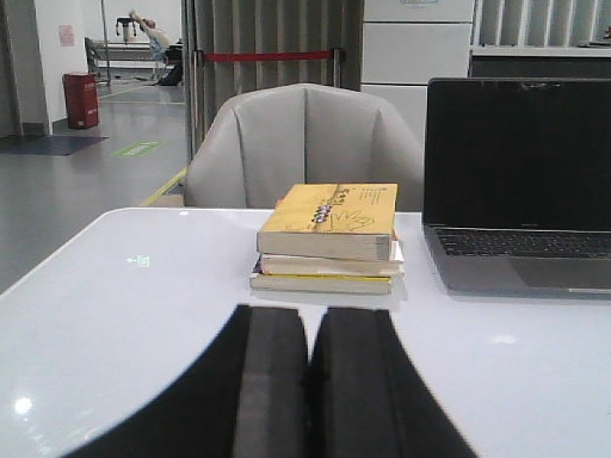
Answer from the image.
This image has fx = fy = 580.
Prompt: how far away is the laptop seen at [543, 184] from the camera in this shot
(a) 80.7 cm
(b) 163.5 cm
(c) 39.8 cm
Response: (a)

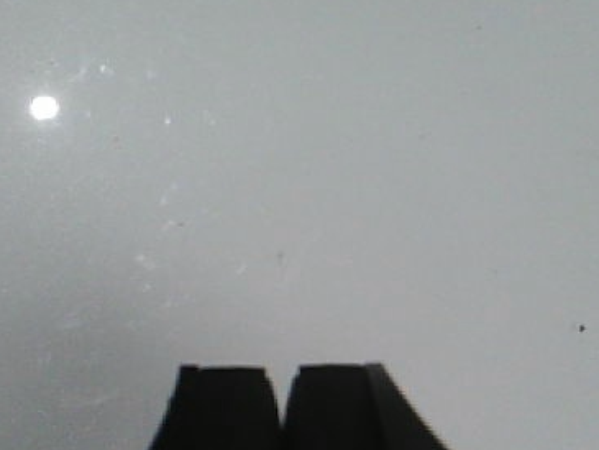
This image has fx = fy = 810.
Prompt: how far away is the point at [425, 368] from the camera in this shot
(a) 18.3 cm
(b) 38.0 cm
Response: (b)

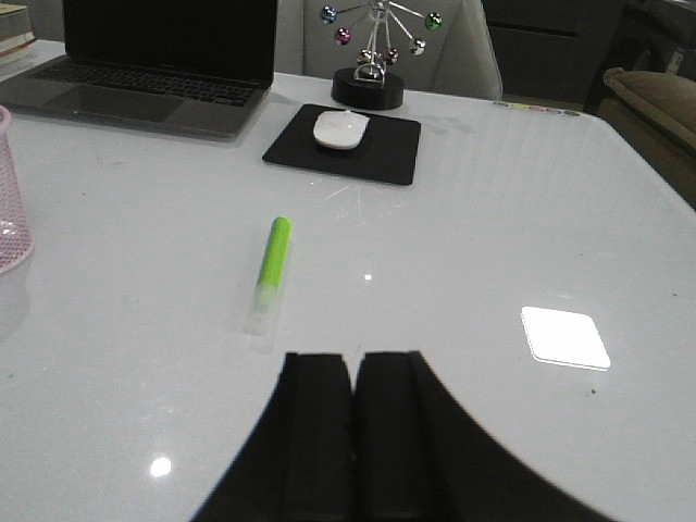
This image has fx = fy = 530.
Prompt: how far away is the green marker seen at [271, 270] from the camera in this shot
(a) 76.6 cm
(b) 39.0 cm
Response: (b)

